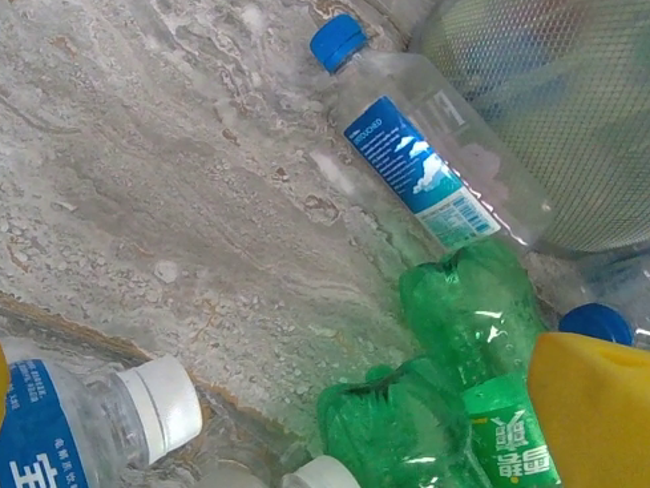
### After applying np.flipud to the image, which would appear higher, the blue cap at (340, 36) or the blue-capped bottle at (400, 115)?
The blue-capped bottle.

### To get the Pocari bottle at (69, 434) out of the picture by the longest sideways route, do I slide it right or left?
Right.

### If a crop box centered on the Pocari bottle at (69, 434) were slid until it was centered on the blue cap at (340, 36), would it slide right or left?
Right.

